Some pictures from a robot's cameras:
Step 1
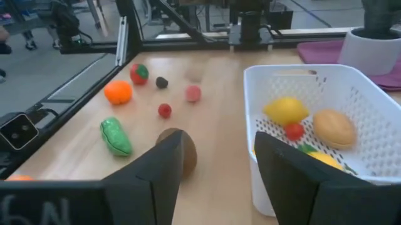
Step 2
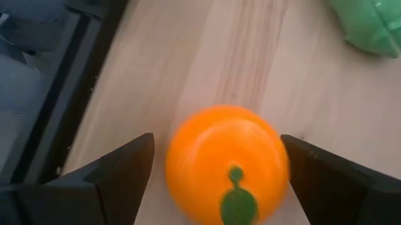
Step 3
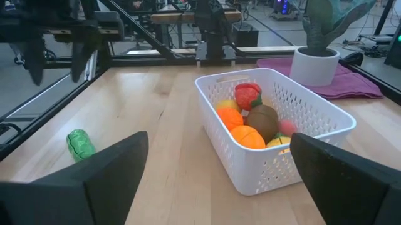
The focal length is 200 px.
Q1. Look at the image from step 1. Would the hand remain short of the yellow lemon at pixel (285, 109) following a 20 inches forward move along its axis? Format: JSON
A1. {"answer": false}

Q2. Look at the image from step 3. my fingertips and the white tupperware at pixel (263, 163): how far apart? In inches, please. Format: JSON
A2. {"answer_in": 4.8}

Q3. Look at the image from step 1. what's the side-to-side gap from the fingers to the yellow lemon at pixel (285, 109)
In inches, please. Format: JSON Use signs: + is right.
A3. {"right_in": 4.4}

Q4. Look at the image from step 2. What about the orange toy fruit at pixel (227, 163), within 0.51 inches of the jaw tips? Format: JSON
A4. {"answer": false}

